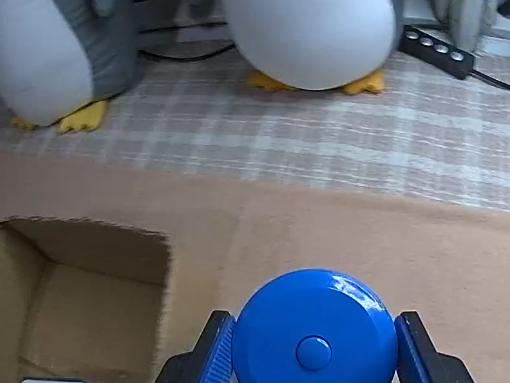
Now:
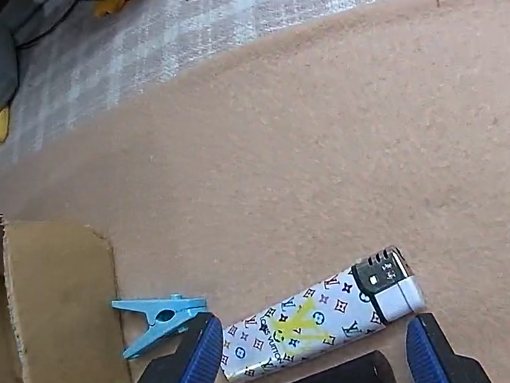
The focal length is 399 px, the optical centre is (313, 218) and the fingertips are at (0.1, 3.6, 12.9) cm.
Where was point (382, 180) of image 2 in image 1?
[467, 331]
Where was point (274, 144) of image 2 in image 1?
[401, 281]
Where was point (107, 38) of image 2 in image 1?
[254, 110]
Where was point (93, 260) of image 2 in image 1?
[209, 305]
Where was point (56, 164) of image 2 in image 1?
[161, 193]
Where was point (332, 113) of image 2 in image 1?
[448, 277]
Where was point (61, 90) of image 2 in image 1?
[186, 127]
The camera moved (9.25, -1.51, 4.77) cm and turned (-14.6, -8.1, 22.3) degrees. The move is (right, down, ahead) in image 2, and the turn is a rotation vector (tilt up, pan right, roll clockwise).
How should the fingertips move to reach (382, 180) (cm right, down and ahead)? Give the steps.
Same point in image 1: (467, 331)
Lens distortion: too large to triangulate
Depth by eye ≈ 13.7 cm
Right of the camera = (x - centre x) · depth / focal length = (382 - 313) · 13.7 / 399 = 2.4 cm
Down from the camera = (y - centre y) · depth / focal length = (180 - 218) · 13.7 / 399 = -1.3 cm
From the fingertips = (right, down, depth) - fingertips = (2.4, -1.3, 13.7) - (0.1, 3.6, 12.9) = (2.3, -4.9, 0.8) cm
Between the fingers? no
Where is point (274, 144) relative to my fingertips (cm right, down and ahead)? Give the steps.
Same point in image 1: (401, 281)
Lens distortion: small
With the camera's turn undone = (401, 281) rotated by (14.6, 8.1, -22.3) degrees = (460, 130)
Disparity in x = 460 - 274 = 186 px
Pixels from centre = 460 - 313 = 147 px
Depth = (focal length · move right - pixels from centre · move ahead) / disparity = (399 · 9.25 - 147 · 4.77) / 186 = (3690.75 - 701.19) / 186 = 2989.56 / 186 = 16.1 cm
Right of the camera = (x - centre x) · depth / focal length = (274 - 313) · 16.1 / 399 = -1.6 cm
Down from the camera = (y - centre y) · depth / focal length = (144 - 218) · 16.1 / 399 = -3.0 cm
From the fingertips = (right, down, depth) - fingertips = (-1.6, -3.0, 16.1) - (0.1, 3.6, 12.9) = (-1.7, -6.6, 3.2) cm
Between the fingers? no
